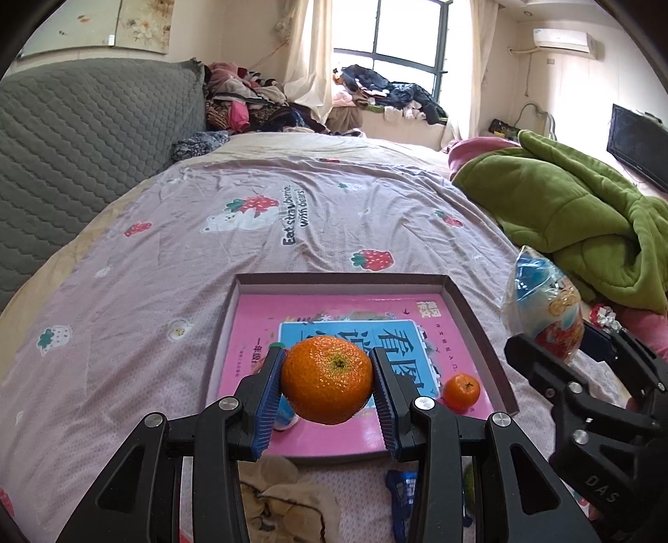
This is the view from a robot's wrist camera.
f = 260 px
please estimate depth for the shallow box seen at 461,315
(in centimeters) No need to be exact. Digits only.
31
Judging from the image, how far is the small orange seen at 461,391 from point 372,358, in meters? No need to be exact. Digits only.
0.16
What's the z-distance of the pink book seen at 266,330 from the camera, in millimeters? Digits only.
289
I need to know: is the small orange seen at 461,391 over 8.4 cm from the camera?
yes
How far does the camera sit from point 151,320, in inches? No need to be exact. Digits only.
11
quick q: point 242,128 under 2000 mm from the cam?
yes
